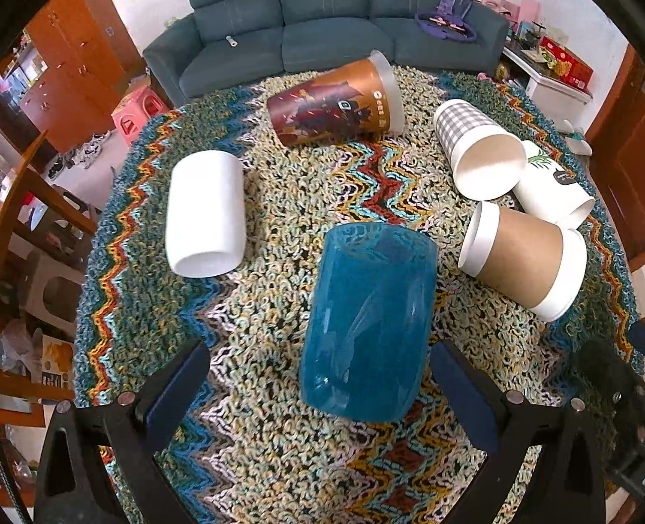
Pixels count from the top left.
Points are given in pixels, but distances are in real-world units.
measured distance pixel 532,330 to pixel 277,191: 24.8cm
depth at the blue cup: 12.4cm
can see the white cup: Yes
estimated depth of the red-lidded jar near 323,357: Not in view
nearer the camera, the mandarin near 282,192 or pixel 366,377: Not in view
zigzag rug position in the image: 274,459
